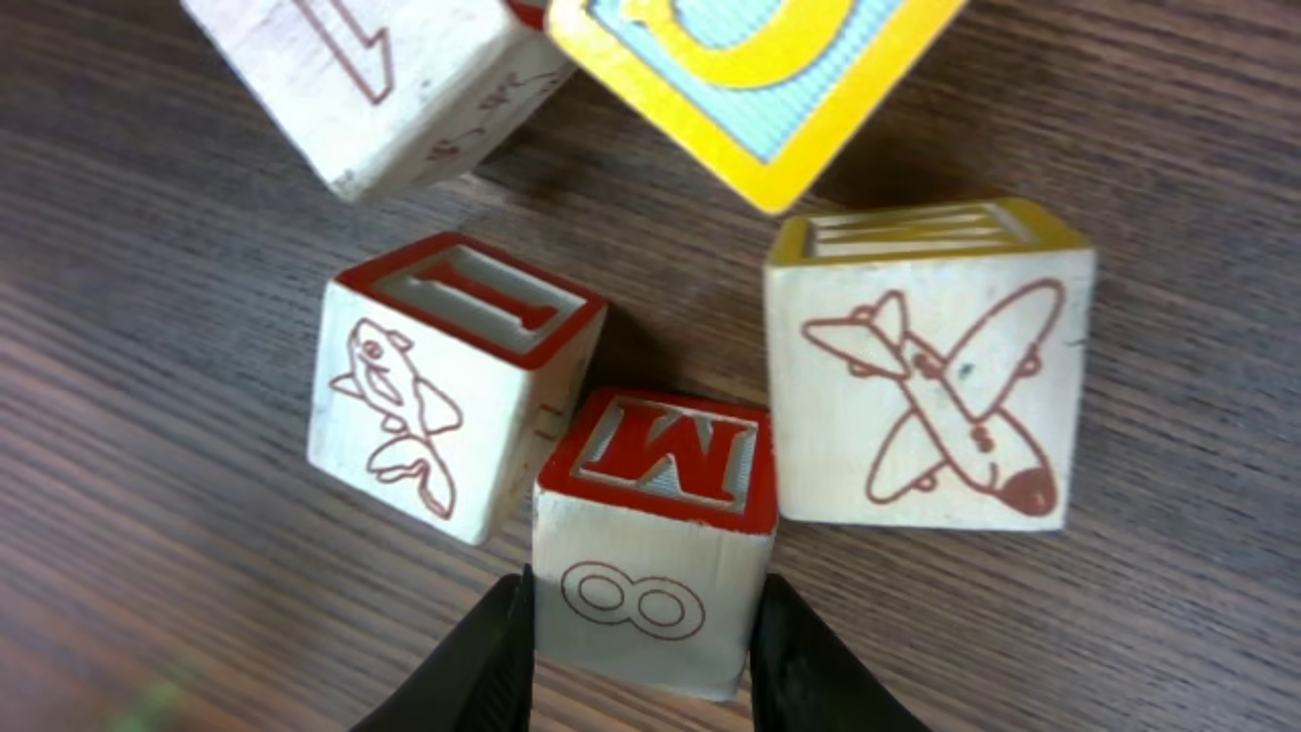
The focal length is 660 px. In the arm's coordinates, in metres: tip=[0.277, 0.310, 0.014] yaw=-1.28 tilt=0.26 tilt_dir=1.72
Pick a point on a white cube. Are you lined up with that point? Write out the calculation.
White cube: at (927, 297)
Where the gripper would land: (642, 606)
Gap right in the picture ~ 0.030 m
Gap up in the picture ~ 0.051 m
Picture right, in the arm's axes = (cos(yaw), sin(yaw)) = (cos(-1.28), sin(-1.28)) = (0.287, -0.958)
Picture up, in the arm's axes = (-sin(yaw), cos(yaw)) = (0.958, 0.287)
Move = gap right * picture right + gap up * picture up = 0.030 * (0.287, -0.958) + 0.051 * (0.958, 0.287) = (0.057, -0.014) m
New position = tip + move = (0.277, 0.310) + (0.057, -0.014) = (0.334, 0.296) m
Distance to move = sqrt(0.057**2 + (-0.014)**2) = 0.059 m
Lined up (within 0.02 m)? 0.059 >= 0.02, so no
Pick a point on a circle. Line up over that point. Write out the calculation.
Circle: at (665, 608)
Where the gripper would land: (642, 606)
Gap right in the picture ~ 0.005 m
Gap up in the picture ~ 0.007 m
Picture right, in the arm's axes = (cos(yaw), sin(yaw)) = (cos(-1.28), sin(-1.28)) = (0.287, -0.958)
Picture up, in the arm's axes = (-sin(yaw), cos(yaw)) = (0.958, 0.287)
Move = gap right * picture right + gap up * picture up = 0.005 * (0.287, -0.958) + 0.007 * (0.958, 0.287) = (0.008, -0.003) m
New position = tip + move = (0.277, 0.310) + (0.008, -0.003) = (0.285, 0.307) m
Distance to move = sqrt(0.008**2 + (-0.003)**2) = 0.009 m
Lined up before the move (within 0.02 m)? 0.009 < 0.02, so yes
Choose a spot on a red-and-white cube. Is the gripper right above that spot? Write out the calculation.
Red-and-white cube: at (657, 495)
Where the gripper would land: (642, 606)
Gap right in the picture ~ 0.002 m
Gap up in the picture ~ 0.021 m
Picture right, in the arm's axes = (cos(yaw), sin(yaw)) = (cos(-1.28), sin(-1.28)) = (0.287, -0.958)
Picture up, in the arm's axes = (-sin(yaw), cos(yaw)) = (0.958, 0.287)
Move = gap right * picture right + gap up * picture up = 0.002 * (0.287, -0.958) + 0.021 * (0.958, 0.287) = (0.021, 0.004) m
New position = tip + move = (0.277, 0.310) + (0.021, 0.004) = (0.298, 0.314) m
Distance to move = sqrt(0.021**2 + 0.004**2) = 0.021 m
Lined up (within 0.02 m)? 0.021 >= 0.02, so no
